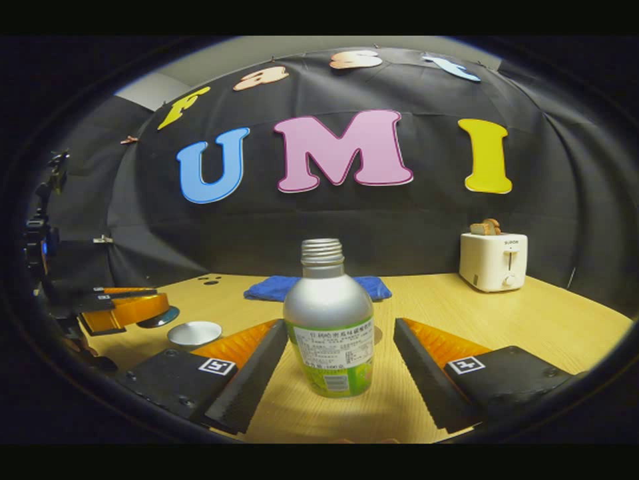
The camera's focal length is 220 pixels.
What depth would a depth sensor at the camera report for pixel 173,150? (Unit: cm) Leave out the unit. 65.9
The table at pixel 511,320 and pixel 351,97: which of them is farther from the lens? pixel 351,97
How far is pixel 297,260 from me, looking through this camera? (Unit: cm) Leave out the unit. 66.8
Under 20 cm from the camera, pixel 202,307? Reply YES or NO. NO
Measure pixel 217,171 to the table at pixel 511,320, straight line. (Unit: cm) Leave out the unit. 87.2
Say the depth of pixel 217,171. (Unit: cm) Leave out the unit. 64.1
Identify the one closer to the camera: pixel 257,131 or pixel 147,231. pixel 257,131
